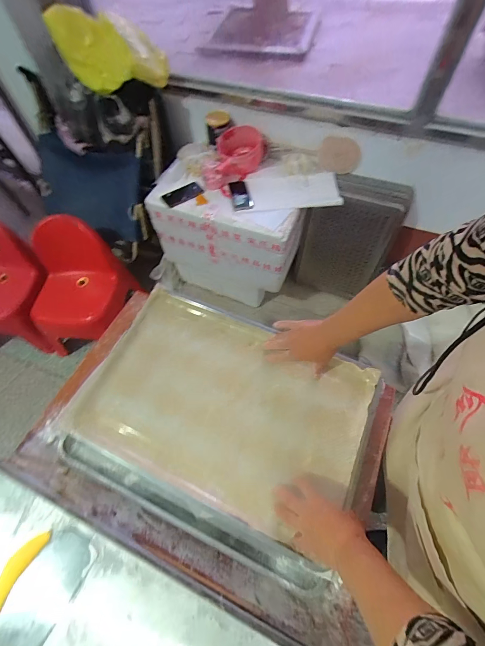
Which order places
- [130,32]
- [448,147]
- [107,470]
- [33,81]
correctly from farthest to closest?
[33,81]
[130,32]
[448,147]
[107,470]

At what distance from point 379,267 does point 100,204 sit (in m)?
1.400

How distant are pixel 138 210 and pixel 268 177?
608mm

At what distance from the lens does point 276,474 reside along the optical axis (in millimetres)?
589

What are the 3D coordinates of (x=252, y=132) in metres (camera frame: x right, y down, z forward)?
(0.042, -0.778, 1.225)

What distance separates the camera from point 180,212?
3.718ft

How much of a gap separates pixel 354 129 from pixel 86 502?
4.632 feet

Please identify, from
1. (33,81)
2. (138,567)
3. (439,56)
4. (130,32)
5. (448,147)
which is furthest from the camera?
(33,81)

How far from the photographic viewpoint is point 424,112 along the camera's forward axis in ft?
3.329

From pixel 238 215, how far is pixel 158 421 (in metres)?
0.792

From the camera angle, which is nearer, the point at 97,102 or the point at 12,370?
the point at 97,102

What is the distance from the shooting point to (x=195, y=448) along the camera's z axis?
0.620 meters

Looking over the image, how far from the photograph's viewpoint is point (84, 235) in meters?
1.325

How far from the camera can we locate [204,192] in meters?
1.170

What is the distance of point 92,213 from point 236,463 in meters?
1.520

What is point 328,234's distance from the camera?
4.340 feet

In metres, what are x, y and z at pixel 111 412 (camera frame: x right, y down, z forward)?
(-0.282, 0.194, 0.647)

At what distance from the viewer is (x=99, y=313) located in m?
1.372

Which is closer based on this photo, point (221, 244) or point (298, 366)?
point (298, 366)

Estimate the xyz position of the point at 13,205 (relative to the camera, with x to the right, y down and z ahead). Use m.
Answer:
(-1.525, -0.784, 1.999)

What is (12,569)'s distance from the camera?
444mm

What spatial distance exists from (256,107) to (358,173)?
49.5cm

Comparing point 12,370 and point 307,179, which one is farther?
point 12,370
